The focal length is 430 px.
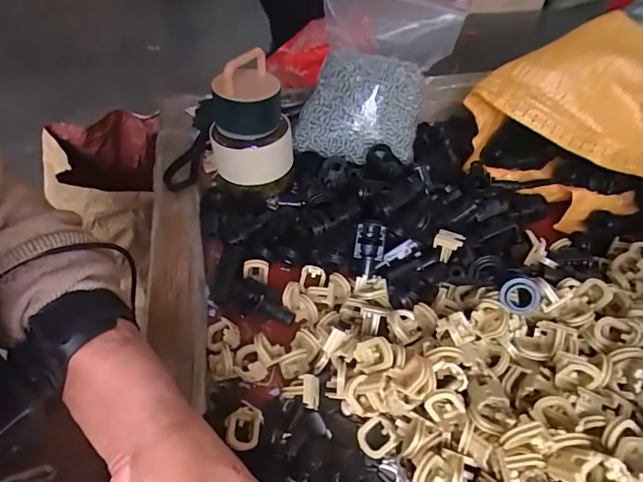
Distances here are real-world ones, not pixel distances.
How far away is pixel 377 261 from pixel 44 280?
24.2cm

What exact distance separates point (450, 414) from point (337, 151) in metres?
0.289

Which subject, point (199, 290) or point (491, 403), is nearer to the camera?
point (491, 403)

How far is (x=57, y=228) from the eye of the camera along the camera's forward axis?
274 mm

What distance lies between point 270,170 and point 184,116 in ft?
0.587

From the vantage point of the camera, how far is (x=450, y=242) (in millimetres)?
343

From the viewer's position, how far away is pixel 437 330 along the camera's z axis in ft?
0.990

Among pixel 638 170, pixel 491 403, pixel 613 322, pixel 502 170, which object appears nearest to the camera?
pixel 491 403

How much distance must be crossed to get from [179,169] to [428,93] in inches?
12.47

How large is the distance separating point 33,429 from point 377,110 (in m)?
0.380

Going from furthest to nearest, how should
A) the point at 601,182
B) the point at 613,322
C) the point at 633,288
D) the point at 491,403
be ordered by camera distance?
the point at 601,182, the point at 633,288, the point at 613,322, the point at 491,403

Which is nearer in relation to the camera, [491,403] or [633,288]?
[491,403]

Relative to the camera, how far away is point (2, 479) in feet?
0.781

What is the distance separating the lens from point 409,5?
47.8cm

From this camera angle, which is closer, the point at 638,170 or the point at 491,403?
the point at 491,403

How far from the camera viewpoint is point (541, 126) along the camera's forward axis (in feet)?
1.339

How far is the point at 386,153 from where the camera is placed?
44.3cm

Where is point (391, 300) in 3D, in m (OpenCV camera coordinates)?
(0.056, 0.047, 0.340)

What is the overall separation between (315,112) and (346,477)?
0.343 m

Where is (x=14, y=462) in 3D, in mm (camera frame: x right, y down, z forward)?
(-178, 128, 248)

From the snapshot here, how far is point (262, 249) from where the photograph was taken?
375mm

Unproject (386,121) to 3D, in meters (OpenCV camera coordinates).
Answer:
(0.067, -0.124, 0.444)

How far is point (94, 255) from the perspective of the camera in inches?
10.69
